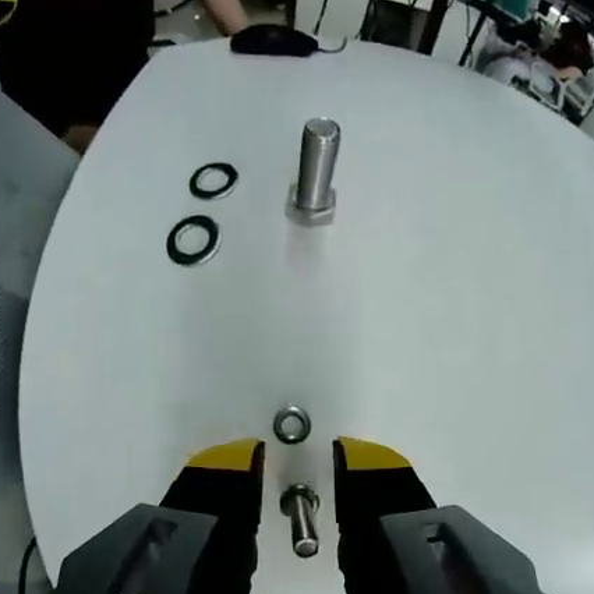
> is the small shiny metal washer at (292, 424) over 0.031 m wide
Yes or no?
no
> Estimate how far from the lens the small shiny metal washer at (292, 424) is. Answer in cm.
approximately 14.7 cm
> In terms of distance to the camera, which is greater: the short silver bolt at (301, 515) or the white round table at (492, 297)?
the white round table
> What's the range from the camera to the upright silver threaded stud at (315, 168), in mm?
approximately 140 mm
